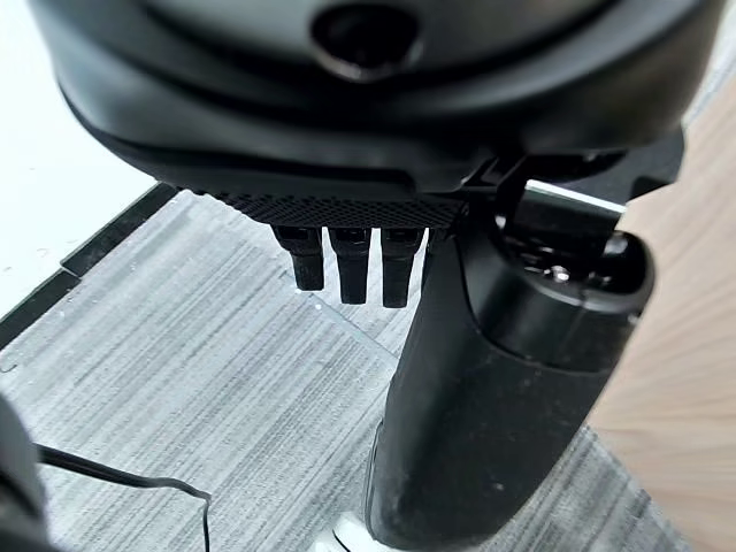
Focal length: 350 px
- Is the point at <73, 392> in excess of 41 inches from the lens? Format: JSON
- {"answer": false}
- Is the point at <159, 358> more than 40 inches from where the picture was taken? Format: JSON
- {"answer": false}
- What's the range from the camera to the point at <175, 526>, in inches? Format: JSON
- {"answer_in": 18.9}
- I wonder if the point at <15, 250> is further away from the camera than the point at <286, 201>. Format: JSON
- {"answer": true}
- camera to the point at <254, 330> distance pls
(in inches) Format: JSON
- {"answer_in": 23.4}
